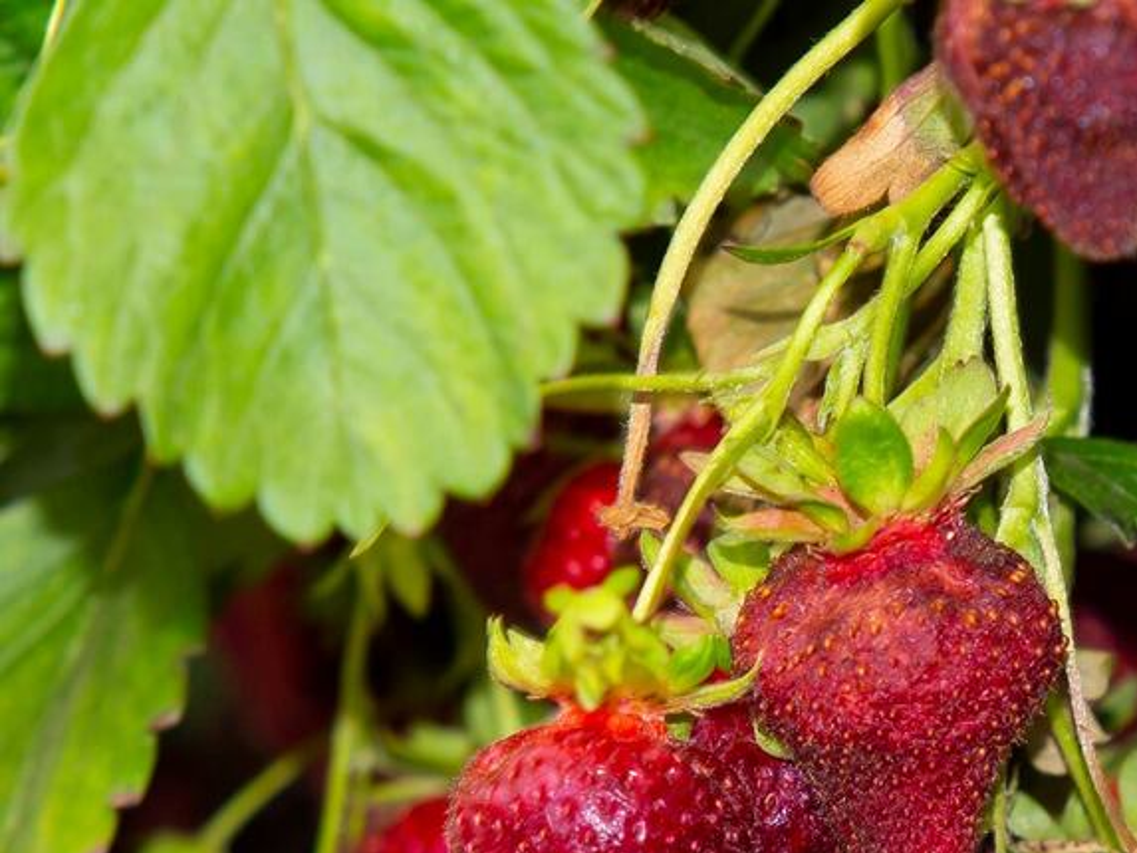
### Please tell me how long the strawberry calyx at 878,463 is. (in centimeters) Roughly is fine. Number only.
3

